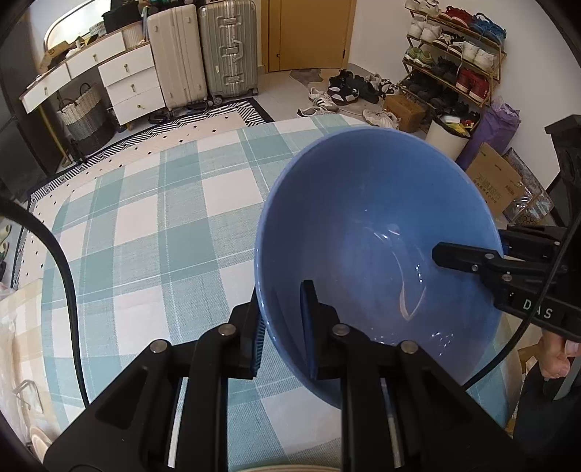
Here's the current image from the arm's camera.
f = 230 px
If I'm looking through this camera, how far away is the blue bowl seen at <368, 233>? Around 7.7 inches.
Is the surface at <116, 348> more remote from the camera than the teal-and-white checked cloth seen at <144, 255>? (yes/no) No.
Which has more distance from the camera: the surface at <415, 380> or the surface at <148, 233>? The surface at <148, 233>.
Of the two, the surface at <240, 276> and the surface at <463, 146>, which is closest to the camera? The surface at <240, 276>.
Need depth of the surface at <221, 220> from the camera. Around 14.6 inches.
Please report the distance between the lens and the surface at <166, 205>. Around 14.8 inches.
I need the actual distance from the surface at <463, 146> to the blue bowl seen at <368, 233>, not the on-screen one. Around 63.9 inches.
